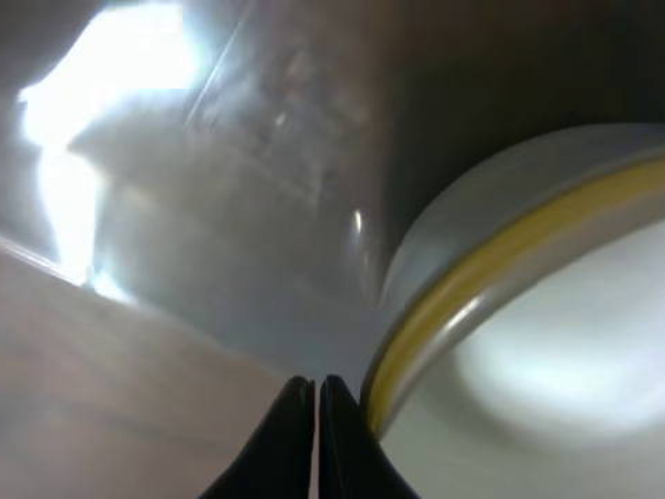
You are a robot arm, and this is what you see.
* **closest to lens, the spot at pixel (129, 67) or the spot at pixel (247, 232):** The spot at pixel (129, 67)
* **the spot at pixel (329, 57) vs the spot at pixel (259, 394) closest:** The spot at pixel (329, 57)
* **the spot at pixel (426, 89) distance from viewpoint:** 11.3 cm
